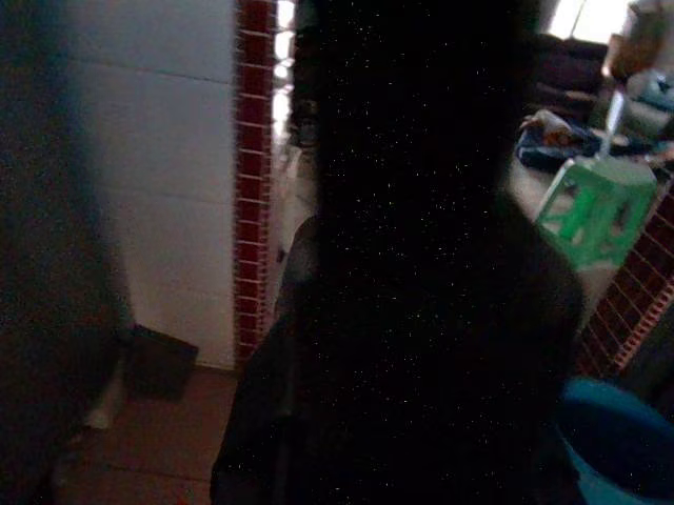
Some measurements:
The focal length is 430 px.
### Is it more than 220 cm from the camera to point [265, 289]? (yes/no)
No.

